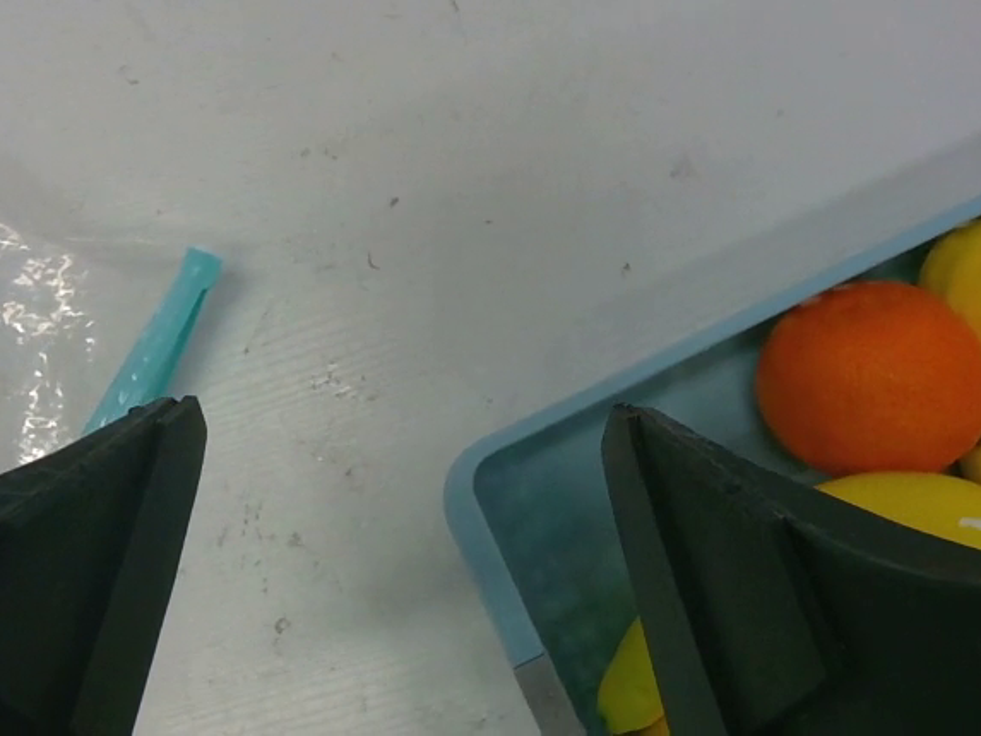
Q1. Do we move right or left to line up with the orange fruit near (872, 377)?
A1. right

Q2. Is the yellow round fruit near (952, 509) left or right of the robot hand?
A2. right

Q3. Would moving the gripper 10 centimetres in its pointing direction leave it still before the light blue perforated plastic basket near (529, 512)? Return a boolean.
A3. false

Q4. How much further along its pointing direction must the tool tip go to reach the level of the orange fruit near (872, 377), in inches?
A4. 2.6 inches

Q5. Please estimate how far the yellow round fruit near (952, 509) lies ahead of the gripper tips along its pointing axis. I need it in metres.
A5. 0.025 metres

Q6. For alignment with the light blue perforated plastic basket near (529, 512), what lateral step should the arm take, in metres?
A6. 0.050 metres to the right

